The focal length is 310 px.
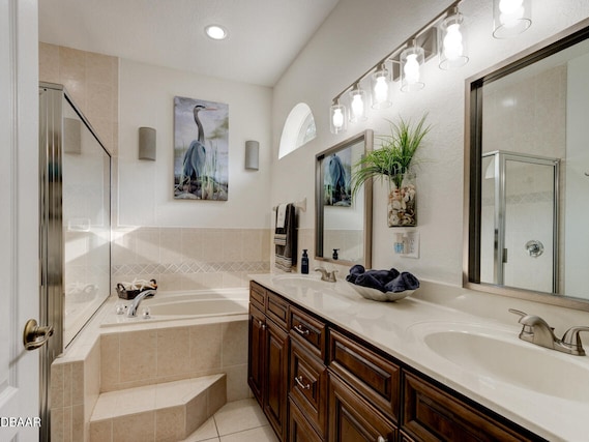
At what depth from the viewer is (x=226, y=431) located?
1884mm

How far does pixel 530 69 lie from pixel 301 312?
1232 millimetres

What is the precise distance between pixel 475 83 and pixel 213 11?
6.51ft

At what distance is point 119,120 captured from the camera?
296 centimetres

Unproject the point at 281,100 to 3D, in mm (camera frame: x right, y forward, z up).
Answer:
(-147, 3256, 1280)

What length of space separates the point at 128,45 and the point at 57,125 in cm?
170

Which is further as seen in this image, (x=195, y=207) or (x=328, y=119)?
(x=195, y=207)

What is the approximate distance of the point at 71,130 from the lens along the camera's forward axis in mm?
1688

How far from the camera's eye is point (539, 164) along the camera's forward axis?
39.2 inches

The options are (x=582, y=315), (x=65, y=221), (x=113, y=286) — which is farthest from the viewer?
(x=113, y=286)

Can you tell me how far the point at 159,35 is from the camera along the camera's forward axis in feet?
8.48

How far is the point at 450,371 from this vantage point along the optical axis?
695mm

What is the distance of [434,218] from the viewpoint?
4.49 feet

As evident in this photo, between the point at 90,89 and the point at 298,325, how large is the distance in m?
2.99

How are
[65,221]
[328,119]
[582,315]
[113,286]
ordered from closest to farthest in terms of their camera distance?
[582,315]
[65,221]
[328,119]
[113,286]

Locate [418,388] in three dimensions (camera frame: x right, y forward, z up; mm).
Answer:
(300, 745, -406)

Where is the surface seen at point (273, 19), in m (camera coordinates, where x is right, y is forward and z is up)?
(-0.16, 2.36, 1.56)

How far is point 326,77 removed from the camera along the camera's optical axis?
231cm

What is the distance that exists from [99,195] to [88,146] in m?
0.52

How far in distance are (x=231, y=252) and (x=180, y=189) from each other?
850 millimetres

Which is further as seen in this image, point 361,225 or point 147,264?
point 147,264

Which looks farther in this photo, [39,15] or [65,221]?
[39,15]

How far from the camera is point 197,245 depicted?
324 cm
